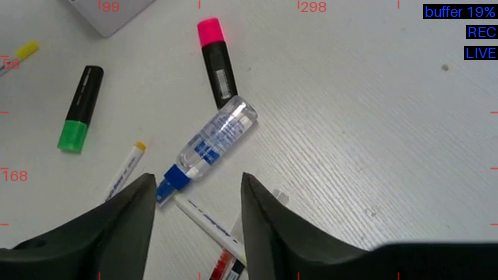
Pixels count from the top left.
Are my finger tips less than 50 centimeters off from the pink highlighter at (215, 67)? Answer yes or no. yes
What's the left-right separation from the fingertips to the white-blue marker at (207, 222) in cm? Laterally, the white-blue marker at (207, 222) lies away from the gripper tips by 0.1 centimeters right.
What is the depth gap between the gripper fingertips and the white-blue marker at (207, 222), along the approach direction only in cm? Ignoring sideways offset, the white-blue marker at (207, 222) is ahead of the fingertips along the gripper's axis by 6.6 centimeters.
